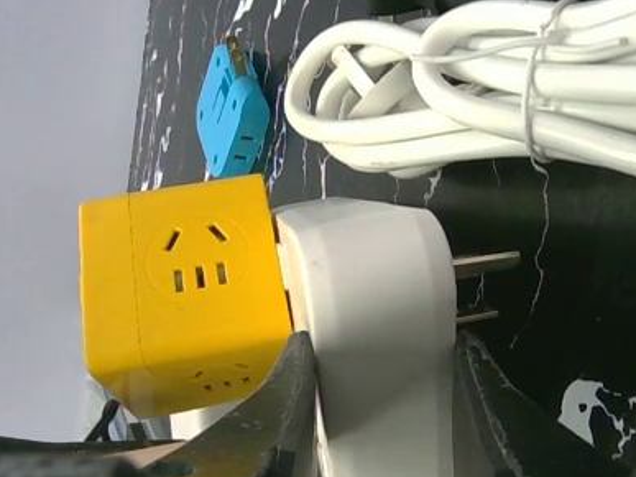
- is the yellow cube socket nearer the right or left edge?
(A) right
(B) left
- B
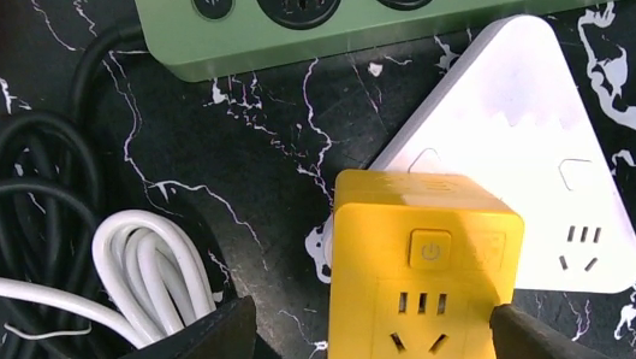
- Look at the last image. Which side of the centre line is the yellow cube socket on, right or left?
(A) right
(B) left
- A
